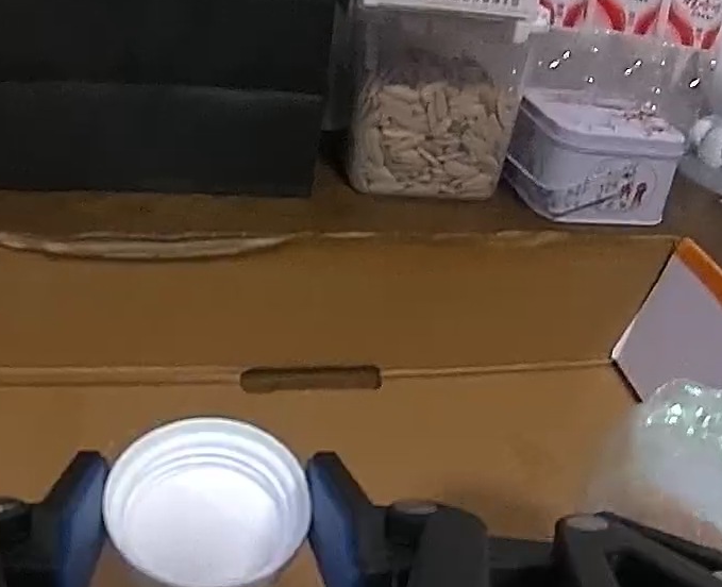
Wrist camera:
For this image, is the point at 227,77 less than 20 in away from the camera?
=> yes
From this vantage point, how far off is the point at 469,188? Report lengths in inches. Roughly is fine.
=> About 19 in.
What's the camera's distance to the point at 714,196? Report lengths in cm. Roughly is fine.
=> Its depth is about 58 cm.
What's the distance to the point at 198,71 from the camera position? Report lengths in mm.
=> 420 mm.
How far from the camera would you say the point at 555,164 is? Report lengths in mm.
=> The camera is 478 mm from the point at 555,164.
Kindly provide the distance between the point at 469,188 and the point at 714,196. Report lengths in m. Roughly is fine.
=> approx 0.23 m
